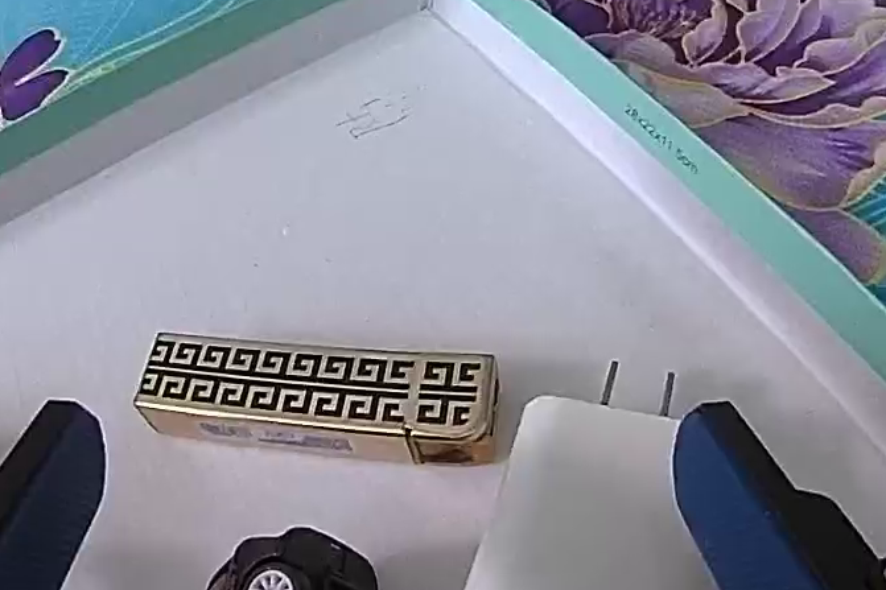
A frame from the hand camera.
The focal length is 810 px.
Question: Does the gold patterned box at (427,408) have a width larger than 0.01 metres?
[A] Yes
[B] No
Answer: [A]

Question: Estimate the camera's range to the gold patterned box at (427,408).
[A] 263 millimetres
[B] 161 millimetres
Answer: [B]

